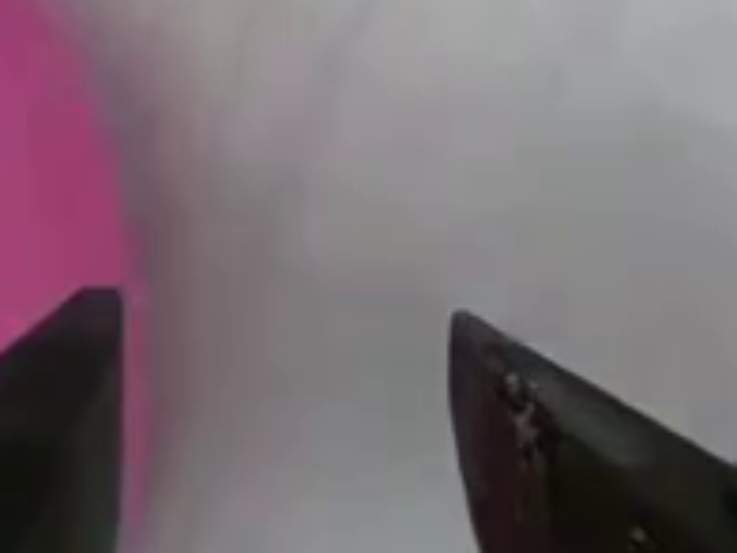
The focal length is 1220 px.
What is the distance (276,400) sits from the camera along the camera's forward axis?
0.159m

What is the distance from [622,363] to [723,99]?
0.033 meters

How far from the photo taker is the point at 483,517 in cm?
10.2

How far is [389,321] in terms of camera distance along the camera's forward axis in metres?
0.156

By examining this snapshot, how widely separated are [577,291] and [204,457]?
0.169 ft

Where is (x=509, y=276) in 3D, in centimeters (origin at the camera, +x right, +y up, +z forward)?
(1.6, 0.0, 15.4)

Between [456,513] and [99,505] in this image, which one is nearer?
[99,505]

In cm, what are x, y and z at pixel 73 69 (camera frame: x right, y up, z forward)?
(-3.9, 2.8, 15.7)

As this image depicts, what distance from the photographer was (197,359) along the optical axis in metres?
0.161

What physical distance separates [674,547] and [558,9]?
94 mm

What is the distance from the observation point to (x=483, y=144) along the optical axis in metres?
0.154

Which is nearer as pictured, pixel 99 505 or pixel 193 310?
pixel 99 505

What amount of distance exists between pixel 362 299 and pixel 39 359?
0.240 ft

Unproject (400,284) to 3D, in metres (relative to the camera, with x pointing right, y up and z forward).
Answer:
(0.003, -0.001, 0.156)

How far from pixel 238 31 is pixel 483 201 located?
39mm

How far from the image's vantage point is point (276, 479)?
159mm

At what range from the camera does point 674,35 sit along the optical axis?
15.1 centimetres

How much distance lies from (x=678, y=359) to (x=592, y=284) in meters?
0.013

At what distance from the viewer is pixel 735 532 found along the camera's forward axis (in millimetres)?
69

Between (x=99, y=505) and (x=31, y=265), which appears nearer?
(x=99, y=505)

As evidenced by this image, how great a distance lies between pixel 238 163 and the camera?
16.0 centimetres
